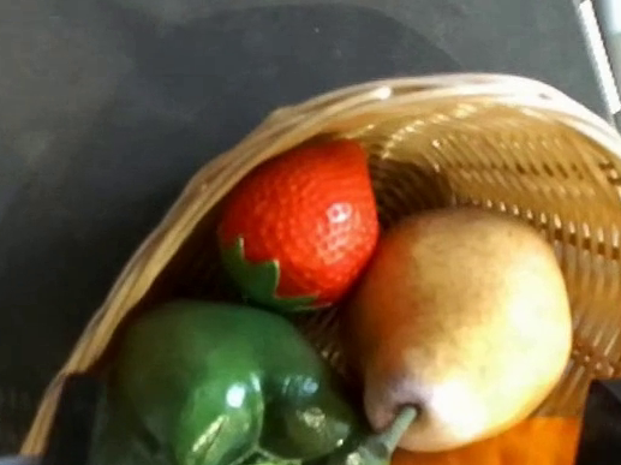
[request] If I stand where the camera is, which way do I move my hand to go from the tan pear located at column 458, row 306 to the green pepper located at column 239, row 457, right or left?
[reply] left
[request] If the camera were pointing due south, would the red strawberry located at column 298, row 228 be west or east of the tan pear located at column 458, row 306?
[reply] east
